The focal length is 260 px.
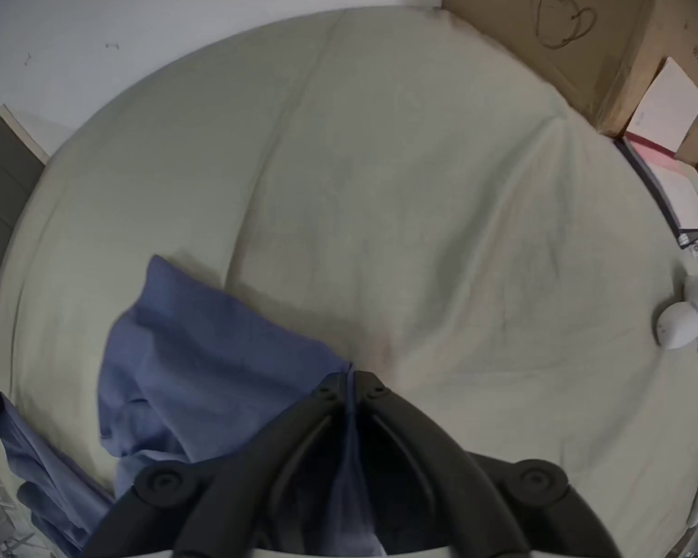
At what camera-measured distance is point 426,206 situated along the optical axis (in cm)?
16.7

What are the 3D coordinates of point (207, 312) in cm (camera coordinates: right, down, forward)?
(-8.9, 2.2, 14.8)

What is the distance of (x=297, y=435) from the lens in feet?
0.220

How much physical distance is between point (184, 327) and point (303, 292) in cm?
8.4

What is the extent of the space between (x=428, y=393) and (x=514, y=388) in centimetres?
5.2

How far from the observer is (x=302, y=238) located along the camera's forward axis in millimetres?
169

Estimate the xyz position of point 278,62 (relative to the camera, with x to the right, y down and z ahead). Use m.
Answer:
(-0.104, -0.317, 0.287)

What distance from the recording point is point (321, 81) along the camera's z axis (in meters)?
0.243

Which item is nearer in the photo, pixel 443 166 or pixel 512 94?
pixel 443 166

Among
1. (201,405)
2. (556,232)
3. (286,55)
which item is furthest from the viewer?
(286,55)

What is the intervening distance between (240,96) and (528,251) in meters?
0.353

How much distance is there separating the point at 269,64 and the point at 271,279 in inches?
13.89

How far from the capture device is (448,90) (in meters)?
0.218

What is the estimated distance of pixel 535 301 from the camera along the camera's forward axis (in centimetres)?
13.7

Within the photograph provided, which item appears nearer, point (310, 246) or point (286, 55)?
point (310, 246)

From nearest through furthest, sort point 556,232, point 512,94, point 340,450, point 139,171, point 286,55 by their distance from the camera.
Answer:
1. point 340,450
2. point 556,232
3. point 512,94
4. point 139,171
5. point 286,55

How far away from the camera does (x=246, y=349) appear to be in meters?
0.142

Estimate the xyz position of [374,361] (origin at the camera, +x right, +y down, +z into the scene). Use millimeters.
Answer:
(14, 45, 137)

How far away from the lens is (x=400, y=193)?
0.173 metres

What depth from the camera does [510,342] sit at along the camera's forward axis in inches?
5.17

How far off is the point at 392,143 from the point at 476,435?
0.214m

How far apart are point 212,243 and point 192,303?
0.051 metres

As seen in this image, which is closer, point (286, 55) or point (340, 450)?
point (340, 450)
